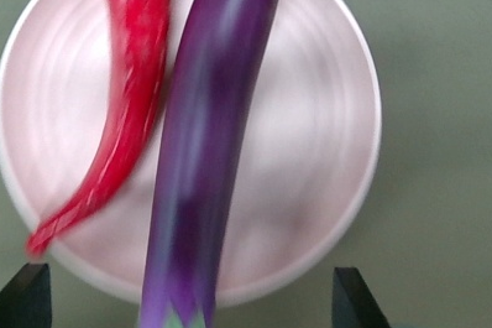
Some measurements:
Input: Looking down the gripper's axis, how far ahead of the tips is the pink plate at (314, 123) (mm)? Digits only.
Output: 99
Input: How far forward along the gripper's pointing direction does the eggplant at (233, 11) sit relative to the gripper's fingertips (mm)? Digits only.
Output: 24
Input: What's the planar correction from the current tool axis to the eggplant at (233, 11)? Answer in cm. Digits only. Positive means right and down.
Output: (1.4, -9.2)
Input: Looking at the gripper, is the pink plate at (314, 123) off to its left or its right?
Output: right
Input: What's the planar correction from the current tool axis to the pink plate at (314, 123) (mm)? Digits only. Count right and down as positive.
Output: (59, -38)
